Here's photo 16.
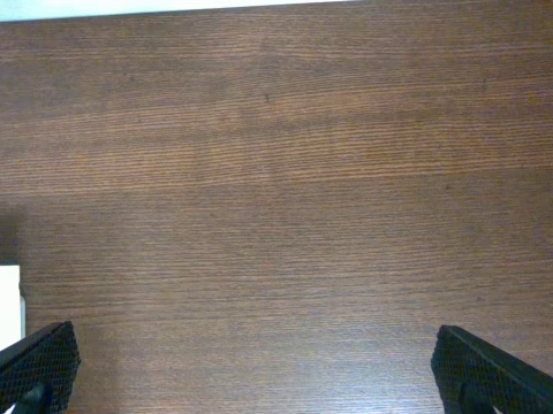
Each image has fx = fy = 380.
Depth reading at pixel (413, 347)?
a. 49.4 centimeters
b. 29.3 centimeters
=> b
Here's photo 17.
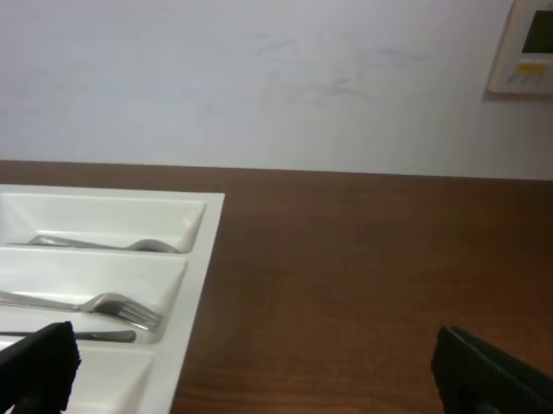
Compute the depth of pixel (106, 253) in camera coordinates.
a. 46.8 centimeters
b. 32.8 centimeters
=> b
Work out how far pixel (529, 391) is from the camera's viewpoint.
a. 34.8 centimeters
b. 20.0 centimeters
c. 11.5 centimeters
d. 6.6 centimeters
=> d
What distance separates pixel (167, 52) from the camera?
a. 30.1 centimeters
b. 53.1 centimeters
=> b
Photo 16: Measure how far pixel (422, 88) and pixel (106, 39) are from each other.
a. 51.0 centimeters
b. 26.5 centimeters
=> b
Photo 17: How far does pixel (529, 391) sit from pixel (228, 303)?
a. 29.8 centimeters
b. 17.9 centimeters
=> a
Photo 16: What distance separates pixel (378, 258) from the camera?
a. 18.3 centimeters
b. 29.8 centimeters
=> b
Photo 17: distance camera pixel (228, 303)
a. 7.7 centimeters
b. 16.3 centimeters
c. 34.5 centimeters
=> c
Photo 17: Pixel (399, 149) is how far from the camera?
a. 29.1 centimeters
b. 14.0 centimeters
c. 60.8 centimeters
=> c
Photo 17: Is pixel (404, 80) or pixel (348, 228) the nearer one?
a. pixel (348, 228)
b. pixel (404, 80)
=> a
